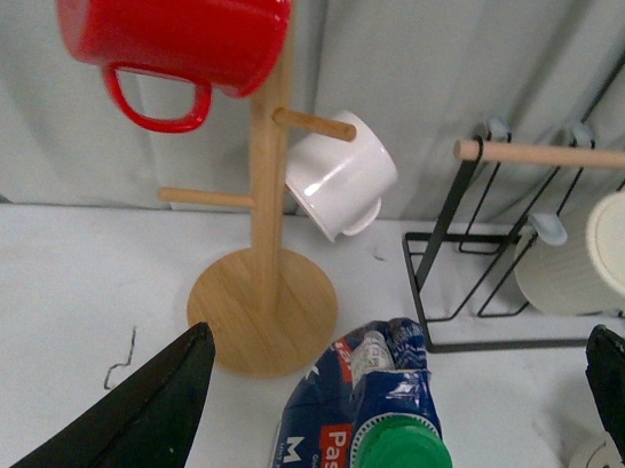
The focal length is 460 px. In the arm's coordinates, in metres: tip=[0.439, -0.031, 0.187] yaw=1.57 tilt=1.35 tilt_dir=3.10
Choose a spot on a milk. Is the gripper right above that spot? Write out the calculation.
Milk: pixel (366, 433)
Spot straight below the gripper: (340, 443)
Error right in the image ≈ 0.007 m
Error up in the image ≈ 0.001 m
Image right, in the arm's axes = (cos(yaw), sin(yaw)) = (cos(1.57), sin(1.57)) = (0.001, 1.000)
Image up, in the arm's axes = (-sin(yaw), cos(yaw)) = (-1.000, 0.001)
Move = error right * image right + error up * image up = 0.007 * (0.001, 1.000) + 0.001 * (-1.000, 0.001) = (-0.001, 0.007) m
Target = tip + move = (0.439, -0.031) + (-0.001, 0.007) = (0.438, -0.024) m
Distance to move = sqrt((-0.001)^2 + 0.007^2) = 0.007 m
Lined up (within 0.02 m)? 0.007 < 0.02, so yes
